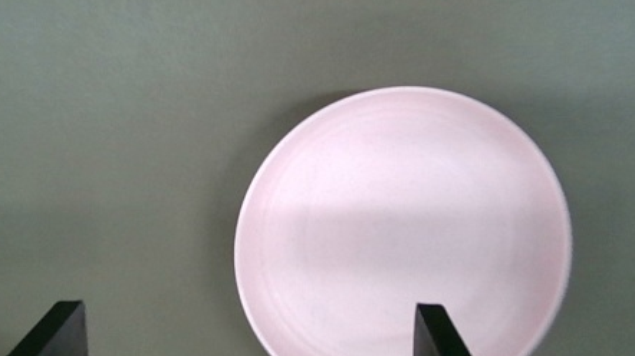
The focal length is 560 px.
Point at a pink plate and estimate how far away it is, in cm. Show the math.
Location: (405, 195)
Opposite edges: (246, 314), (555, 178)
Apparent span = sqrt((555 - 246)^2 + (314 - 178)^2) = 338 px
Physical span ≈ 20.3 cm
Distance = focal length * physical span / apparent span = 560 * 20.3 / 338 = 33.6 cm
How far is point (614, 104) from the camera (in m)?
0.347
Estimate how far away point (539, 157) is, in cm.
33.0
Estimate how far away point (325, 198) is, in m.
0.349
